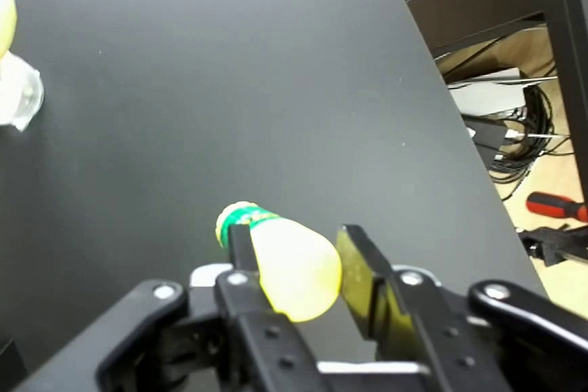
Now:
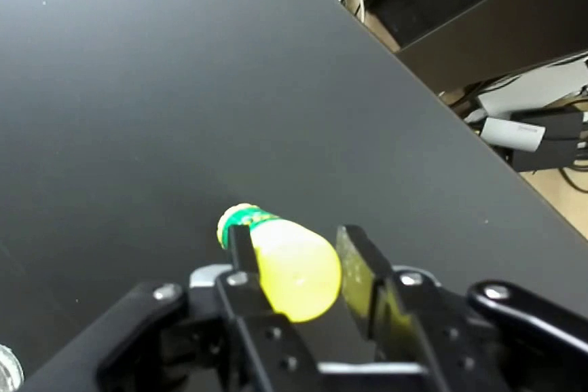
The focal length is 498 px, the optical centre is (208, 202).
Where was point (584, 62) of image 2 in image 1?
[522, 88]
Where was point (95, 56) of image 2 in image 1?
out of view
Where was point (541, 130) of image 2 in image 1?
[472, 133]
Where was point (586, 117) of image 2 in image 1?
[509, 134]
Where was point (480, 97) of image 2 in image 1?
hidden
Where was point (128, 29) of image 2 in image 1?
out of view
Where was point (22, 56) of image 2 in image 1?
out of view
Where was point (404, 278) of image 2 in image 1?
on the gripper
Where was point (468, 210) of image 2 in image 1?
[392, 68]
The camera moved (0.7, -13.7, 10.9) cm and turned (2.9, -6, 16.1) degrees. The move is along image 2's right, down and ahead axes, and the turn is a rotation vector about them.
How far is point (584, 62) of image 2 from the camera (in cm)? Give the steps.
Same point in image 1: (522, 88)
Lens distortion: small
With the camera's turn undone = (522, 88) rotated by (-2.9, 6, -16.1) degrees = (550, 13)
Shift in y = 13 - 62 = -49 px
Pixels from centre = 13 - 202 = -189 px
Depth = (focal length * move down - pixels from centre * move ahead) / shift = (498 * (-13.7) - (-189) * 10.9) / (-49) = (-6822.6 - (-2060.1)) / (-49) = -4762.5 / (-49) = 97.2 cm
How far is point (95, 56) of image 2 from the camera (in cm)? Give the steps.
Same point in image 1: out of view, so can't triangulate
Depth by eye ~ 29.1 cm
